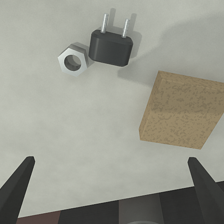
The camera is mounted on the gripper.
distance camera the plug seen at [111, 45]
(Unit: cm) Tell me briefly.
The plug seen at [111, 45] is at a depth of 17.1 cm.
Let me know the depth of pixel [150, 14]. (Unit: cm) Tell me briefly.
The camera sees pixel [150, 14] at a depth of 17.7 cm.
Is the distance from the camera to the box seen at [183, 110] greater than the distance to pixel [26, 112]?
No
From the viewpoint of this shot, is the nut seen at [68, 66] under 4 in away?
No
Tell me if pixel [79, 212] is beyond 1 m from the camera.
No
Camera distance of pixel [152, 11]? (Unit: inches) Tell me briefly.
In this image, the depth of pixel [152, 11] is roughly 6.9 in.
